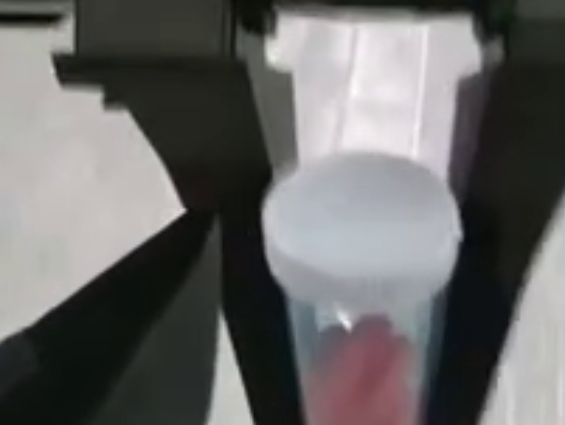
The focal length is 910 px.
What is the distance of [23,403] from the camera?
66mm

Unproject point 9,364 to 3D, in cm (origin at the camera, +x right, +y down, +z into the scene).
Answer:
(-2.0, 1.1, 7.2)

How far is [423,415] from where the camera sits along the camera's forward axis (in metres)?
0.138

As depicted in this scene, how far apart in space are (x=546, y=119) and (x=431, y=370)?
0.130ft

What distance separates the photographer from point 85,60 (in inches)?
5.20

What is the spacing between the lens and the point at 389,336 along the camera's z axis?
120 millimetres

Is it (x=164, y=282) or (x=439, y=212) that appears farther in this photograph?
(x=439, y=212)

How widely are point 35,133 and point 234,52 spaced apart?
256 millimetres

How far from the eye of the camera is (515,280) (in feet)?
0.440

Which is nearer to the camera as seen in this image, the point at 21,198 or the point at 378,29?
the point at 21,198

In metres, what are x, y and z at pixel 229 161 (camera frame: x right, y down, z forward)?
(-0.008, -0.008, 0.139)

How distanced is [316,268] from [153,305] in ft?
0.123

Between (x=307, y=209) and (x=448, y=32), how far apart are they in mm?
294

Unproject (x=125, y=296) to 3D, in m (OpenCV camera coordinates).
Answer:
(-0.014, 0.007, 0.084)

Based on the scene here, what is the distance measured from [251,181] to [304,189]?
0.69 inches

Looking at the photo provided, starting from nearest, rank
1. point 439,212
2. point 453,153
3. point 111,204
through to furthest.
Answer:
point 439,212 < point 453,153 < point 111,204

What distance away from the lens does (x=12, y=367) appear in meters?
0.071

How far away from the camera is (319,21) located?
15.78 inches

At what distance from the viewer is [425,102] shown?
0.368m

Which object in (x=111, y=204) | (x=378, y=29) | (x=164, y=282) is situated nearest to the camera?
(x=164, y=282)

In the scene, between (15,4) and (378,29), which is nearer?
(15,4)

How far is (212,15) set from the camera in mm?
129
